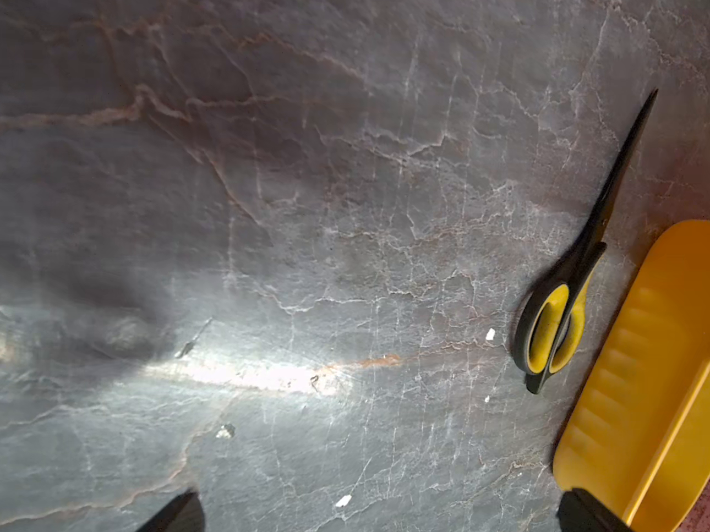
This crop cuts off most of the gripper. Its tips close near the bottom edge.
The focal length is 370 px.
[request] Please say if the yellow storage box @ (686,373) is on the left or right of the tool.
[reply] Right.
[request] Forward gap along the approach axis between gripper tips and the yellow storage box @ (686,373)?
[reply] 123 mm.
